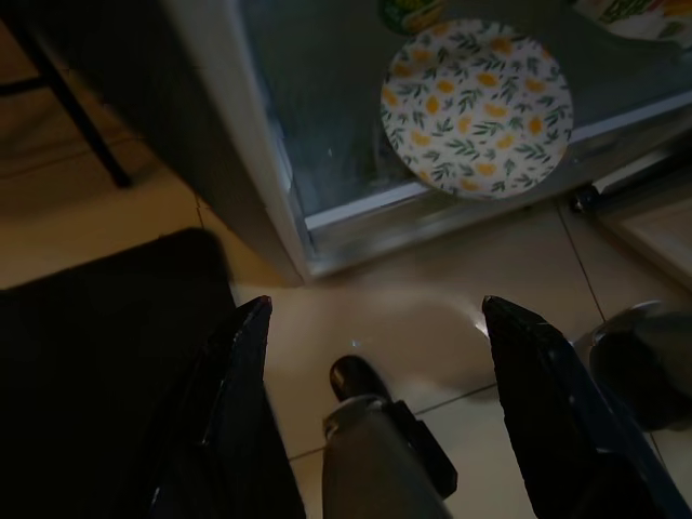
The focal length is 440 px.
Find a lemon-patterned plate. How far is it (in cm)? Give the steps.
Location: (477, 107)
Endpoints: (381, 109), (571, 109)
Size in the image = 571 − 381 = 190 px
Physical size ≈ 14.5 cm
Depth = focal length × physical size ÷ size in the image = 440 × 14.5 ÷ 190 = 33.6 cm
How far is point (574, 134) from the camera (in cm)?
33.5
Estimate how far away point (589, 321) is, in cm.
59.7
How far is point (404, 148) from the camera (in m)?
0.322
